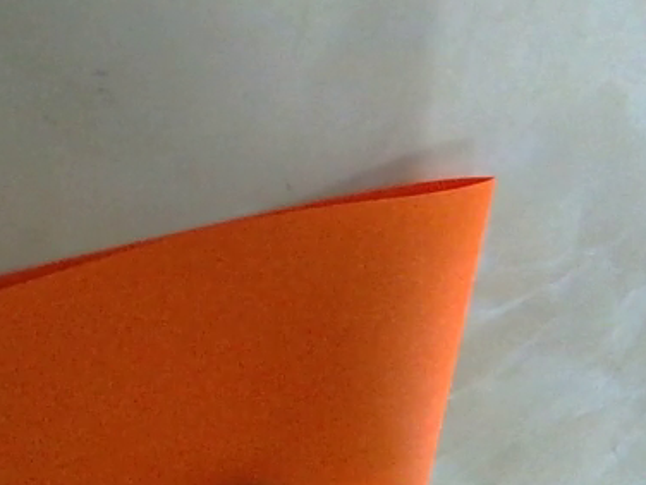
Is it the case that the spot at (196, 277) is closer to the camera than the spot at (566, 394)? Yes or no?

Yes.

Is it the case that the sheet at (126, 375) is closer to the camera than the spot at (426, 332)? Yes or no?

Yes.

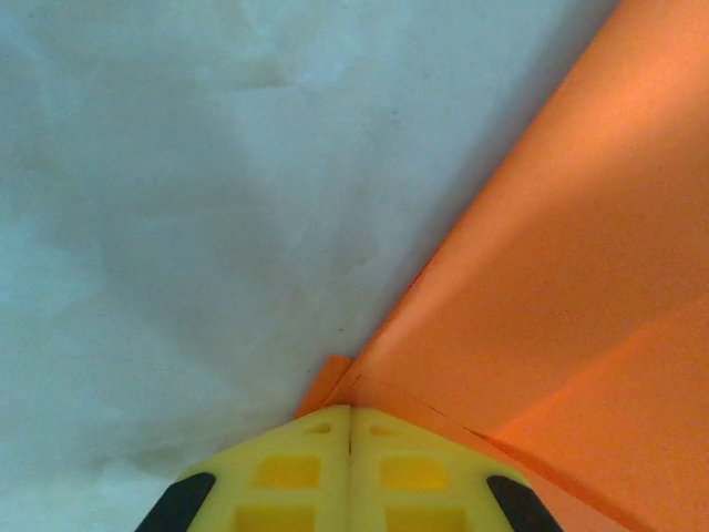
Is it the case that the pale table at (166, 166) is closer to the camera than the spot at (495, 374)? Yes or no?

Yes.

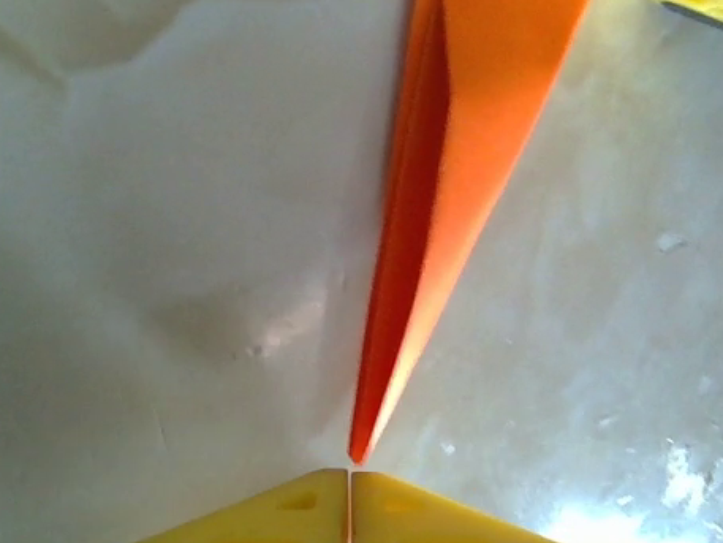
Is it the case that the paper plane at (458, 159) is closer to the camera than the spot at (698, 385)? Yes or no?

Yes.

